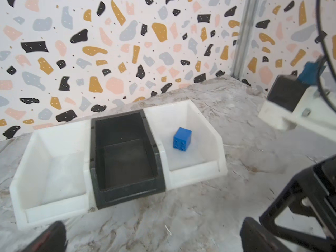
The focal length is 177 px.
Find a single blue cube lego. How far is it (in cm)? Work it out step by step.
Position in the image: (183, 139)
Edges: (179, 149), (185, 128)
Size in pixels = √((185 - 179)² + (149 - 128)²) = 22 px
Physical size ≈ 4.8 cm
Distance from the camera = focal length · physical size / size in pixels = 177 · 4.8 / 22 = 38.6 cm
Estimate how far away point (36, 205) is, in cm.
32.2
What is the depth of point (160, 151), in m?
0.31
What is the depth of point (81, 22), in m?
0.45
